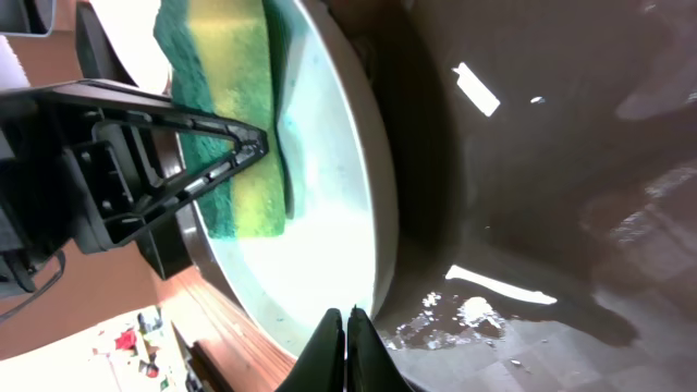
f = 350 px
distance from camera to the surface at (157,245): 333 millimetres
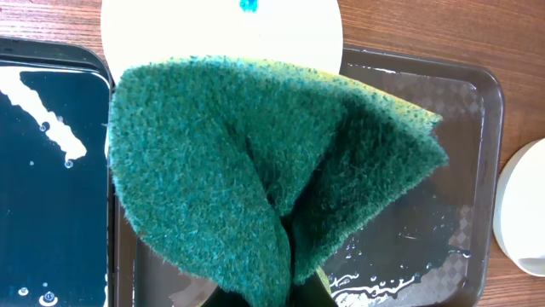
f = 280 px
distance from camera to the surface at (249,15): 229 millimetres
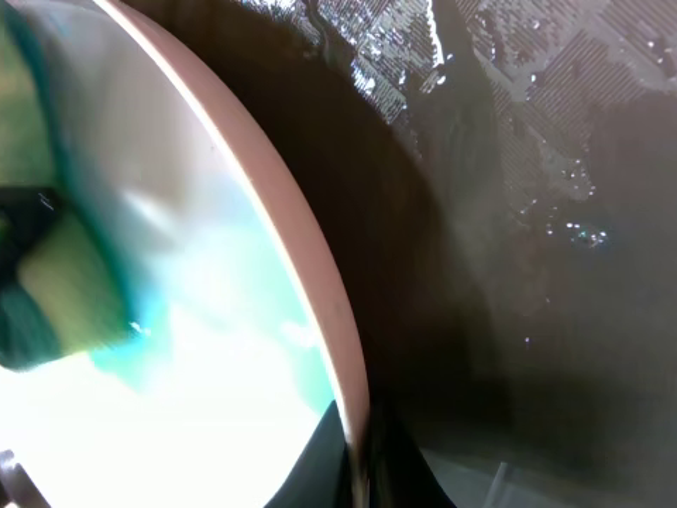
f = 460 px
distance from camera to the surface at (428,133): 73 millimetres
